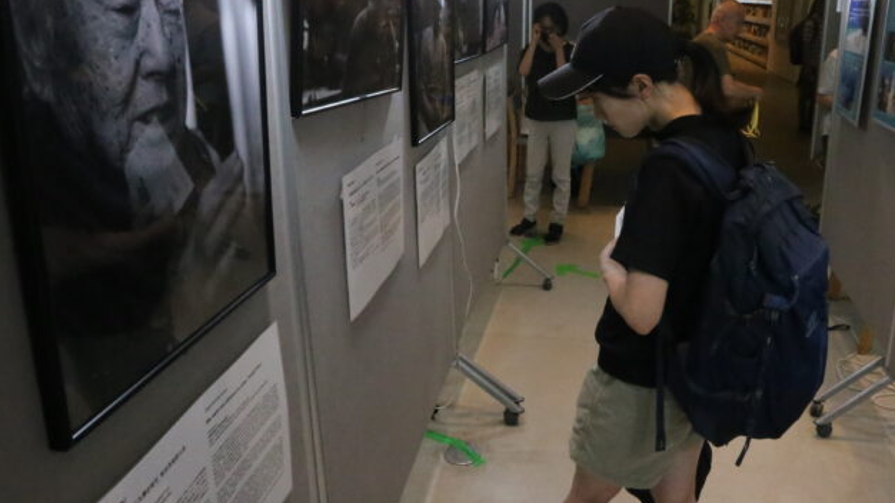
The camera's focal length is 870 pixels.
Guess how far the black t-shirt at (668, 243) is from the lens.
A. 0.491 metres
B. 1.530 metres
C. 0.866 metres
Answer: B. 1.530 metres
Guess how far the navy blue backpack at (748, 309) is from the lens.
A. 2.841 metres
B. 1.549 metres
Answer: B. 1.549 metres
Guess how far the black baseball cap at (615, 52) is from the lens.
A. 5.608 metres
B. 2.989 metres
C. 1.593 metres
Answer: C. 1.593 metres
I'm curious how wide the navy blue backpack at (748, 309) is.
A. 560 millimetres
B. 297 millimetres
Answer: B. 297 millimetres
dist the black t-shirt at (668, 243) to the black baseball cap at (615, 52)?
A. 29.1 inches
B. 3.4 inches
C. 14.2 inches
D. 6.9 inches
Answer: C. 14.2 inches
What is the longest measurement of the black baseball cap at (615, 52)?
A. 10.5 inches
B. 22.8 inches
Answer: A. 10.5 inches
